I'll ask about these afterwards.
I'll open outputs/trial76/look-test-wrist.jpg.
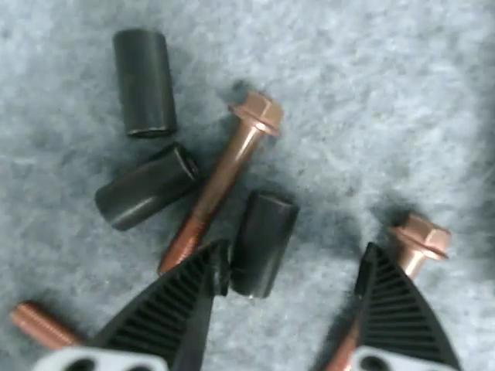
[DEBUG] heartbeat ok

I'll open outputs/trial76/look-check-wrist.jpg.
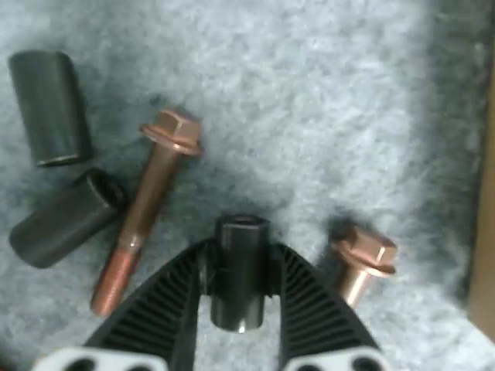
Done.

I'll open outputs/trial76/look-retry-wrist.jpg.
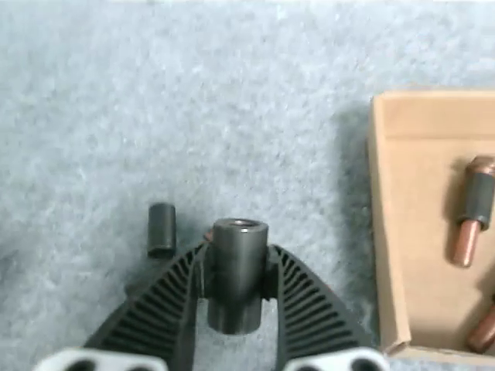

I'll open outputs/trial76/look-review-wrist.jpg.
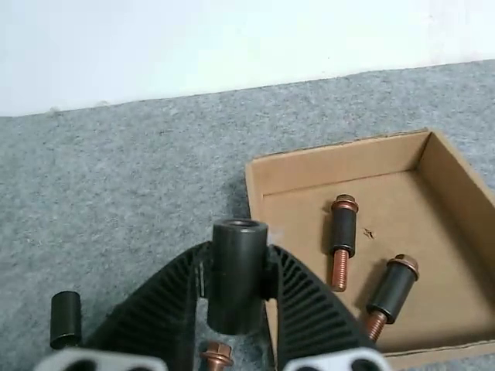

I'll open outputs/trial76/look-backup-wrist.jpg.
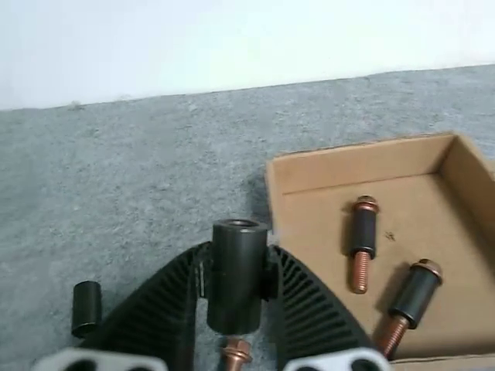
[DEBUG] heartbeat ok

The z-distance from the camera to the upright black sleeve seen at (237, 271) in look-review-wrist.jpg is 0.11 m.
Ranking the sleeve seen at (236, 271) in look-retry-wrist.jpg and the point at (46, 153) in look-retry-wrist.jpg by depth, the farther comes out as the point at (46, 153) in look-retry-wrist.jpg.
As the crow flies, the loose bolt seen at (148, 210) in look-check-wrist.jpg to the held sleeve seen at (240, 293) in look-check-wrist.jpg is 0.04 m.
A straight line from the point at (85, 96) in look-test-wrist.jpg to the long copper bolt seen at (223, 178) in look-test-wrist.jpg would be 0.06 m long.
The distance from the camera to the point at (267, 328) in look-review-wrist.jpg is 0.22 m.
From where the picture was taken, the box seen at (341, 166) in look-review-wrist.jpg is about 0.29 m away.
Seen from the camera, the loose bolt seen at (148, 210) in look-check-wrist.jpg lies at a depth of 0.11 m.
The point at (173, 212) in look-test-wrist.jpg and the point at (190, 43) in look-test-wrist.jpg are 0.06 m apart.
